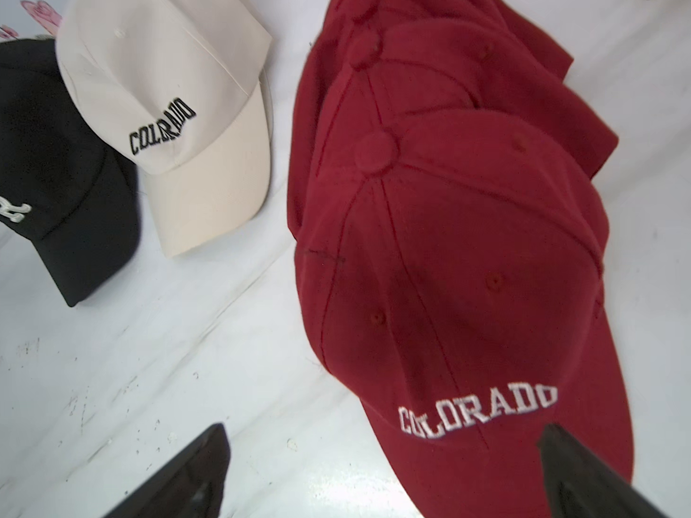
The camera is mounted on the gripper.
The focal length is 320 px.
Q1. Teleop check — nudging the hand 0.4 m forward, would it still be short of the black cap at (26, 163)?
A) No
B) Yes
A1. A) No

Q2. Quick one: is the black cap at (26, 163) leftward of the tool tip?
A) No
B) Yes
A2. B) Yes

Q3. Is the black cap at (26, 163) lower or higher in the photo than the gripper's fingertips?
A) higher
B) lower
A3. A) higher

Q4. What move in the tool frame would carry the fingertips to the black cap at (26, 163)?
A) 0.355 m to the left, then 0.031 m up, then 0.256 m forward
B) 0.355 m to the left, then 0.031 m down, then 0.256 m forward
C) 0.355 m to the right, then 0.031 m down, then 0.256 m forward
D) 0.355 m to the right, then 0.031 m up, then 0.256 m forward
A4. A) 0.355 m to the left, then 0.031 m up, then 0.256 m forward

